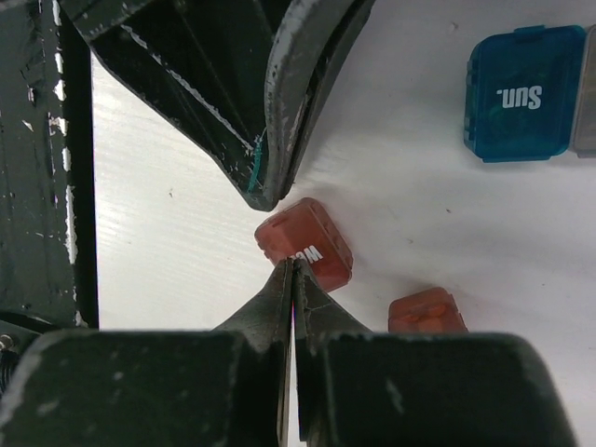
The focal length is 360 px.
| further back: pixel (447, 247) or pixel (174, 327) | pixel (174, 327) |
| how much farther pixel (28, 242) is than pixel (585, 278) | 0.06 meters |
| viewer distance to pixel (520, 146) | 0.12 meters |
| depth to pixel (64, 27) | 0.16 meters |
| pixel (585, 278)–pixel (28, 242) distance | 0.28 meters |
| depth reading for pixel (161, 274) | 0.20 meters |
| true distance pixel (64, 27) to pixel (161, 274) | 0.13 meters |
